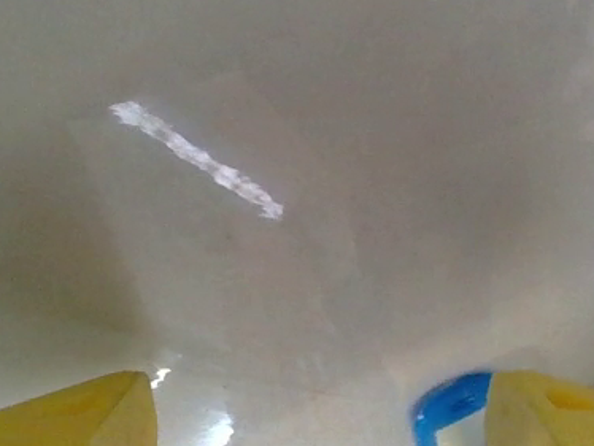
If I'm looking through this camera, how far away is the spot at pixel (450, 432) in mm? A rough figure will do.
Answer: Roughly 142mm.
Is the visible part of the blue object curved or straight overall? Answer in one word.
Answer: curved
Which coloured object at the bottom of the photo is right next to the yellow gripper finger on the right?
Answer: the blue curved object
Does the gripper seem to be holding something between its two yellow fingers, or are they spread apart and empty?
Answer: spread apart and empty
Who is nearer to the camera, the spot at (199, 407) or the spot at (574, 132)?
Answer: The spot at (574, 132).
